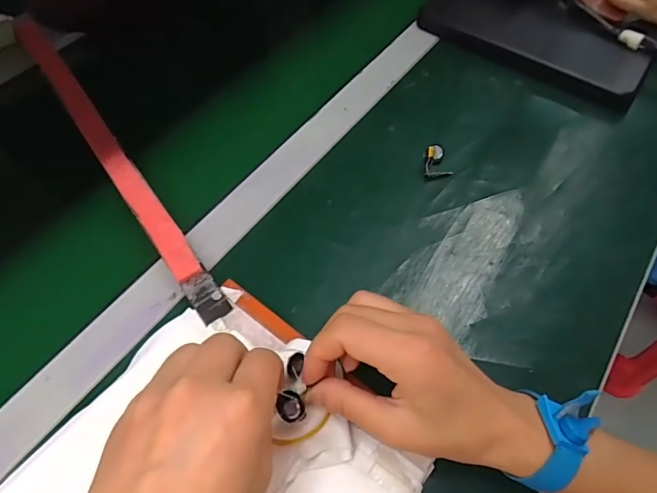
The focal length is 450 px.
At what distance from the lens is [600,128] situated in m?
0.438

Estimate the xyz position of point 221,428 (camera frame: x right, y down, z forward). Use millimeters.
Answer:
(-45, 77, 198)

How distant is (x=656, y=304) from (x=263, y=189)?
0.787 m

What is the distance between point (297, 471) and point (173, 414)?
123mm

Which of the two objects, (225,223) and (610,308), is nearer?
(610,308)

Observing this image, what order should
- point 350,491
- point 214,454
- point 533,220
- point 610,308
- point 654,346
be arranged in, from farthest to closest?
point 654,346, point 533,220, point 610,308, point 350,491, point 214,454

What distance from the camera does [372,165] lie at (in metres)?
0.427

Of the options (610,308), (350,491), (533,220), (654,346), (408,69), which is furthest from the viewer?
(654,346)

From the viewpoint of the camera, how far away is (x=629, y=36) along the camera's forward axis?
0.449 meters

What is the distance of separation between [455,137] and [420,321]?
24.8 cm

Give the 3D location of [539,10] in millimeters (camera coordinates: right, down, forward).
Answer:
(240, -270, 498)

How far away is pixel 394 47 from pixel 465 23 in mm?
86

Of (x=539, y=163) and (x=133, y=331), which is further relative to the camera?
(x=539, y=163)

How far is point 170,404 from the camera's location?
0.204m

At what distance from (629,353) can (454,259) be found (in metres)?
0.790

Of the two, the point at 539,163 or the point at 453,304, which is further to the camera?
the point at 539,163

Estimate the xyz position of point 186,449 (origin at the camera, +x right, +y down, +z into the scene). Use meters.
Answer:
(-0.058, 0.084, 0.193)

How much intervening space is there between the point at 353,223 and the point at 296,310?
0.092 metres

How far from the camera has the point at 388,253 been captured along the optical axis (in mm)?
380

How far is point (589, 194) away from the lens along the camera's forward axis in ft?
1.257

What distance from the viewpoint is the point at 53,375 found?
1.135 ft

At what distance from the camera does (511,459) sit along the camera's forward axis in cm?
24.1

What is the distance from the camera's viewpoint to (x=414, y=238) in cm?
38.3
